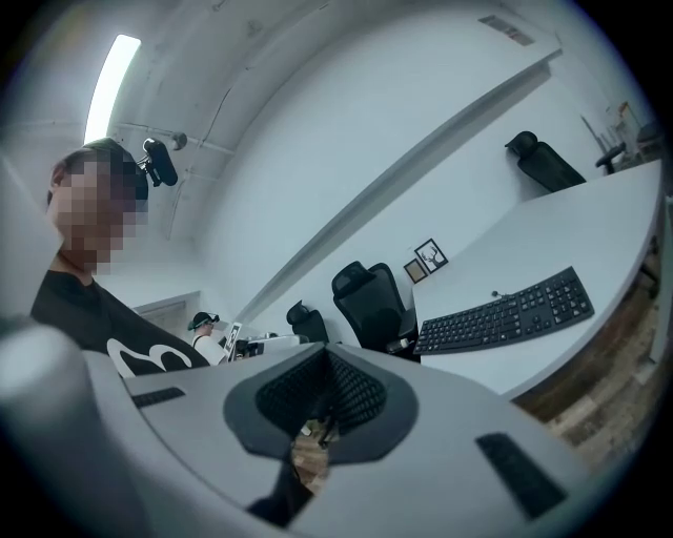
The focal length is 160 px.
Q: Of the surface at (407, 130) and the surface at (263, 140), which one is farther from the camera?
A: The surface at (263, 140).
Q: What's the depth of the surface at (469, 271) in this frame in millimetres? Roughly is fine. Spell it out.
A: Five hundred ninety-three millimetres.
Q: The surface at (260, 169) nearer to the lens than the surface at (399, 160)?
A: No.
